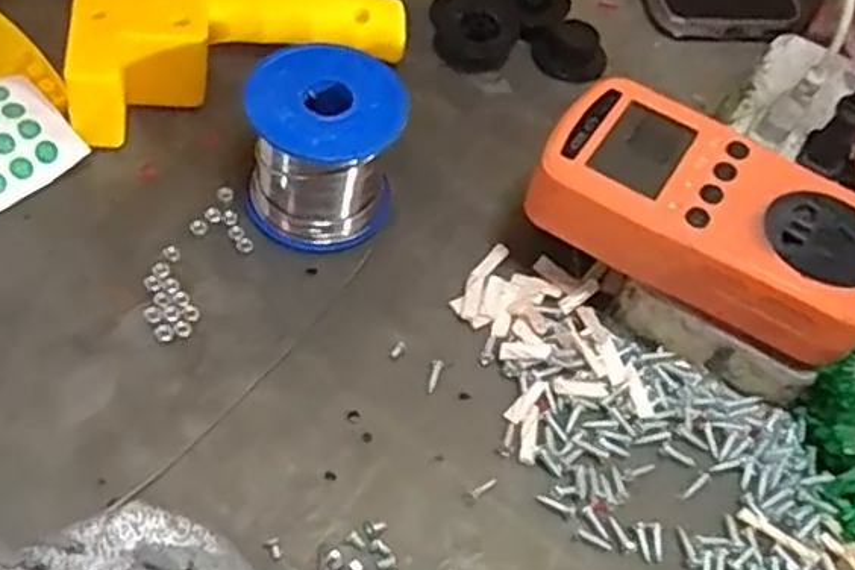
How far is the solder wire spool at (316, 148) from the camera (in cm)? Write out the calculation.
Opposite edges: (325, 43), (325, 252)
Real size ≈ 8.8 cm
Apparent size = 252 − 43 = 209 px
Focal length ≈ 850 px
Depth = focal length × real size ÷ apparent size = 850 × 8.8 ÷ 209 = 35.8 cm
